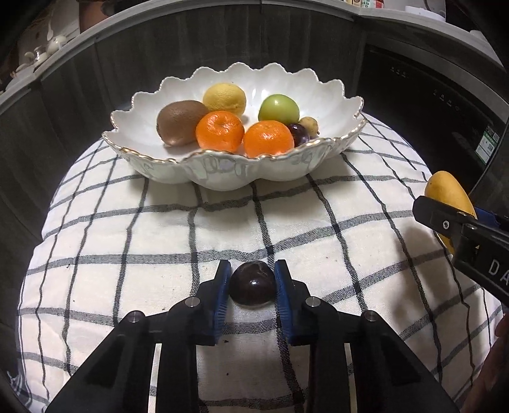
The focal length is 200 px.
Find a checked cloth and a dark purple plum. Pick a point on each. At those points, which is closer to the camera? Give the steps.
Checked cloth: pixel (127, 241), depth ≈ 14.1 cm
Dark purple plum: pixel (252, 288), depth ≈ 10.3 cm
Compare the depths: 10.3 < 14.1
Answer: dark purple plum
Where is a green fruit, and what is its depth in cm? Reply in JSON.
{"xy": [279, 110], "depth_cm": 18.3}
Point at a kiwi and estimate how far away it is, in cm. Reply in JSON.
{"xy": [180, 122], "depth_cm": 17.5}
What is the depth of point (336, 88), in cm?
19.7
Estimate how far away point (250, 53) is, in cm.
50.5
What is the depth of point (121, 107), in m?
0.56
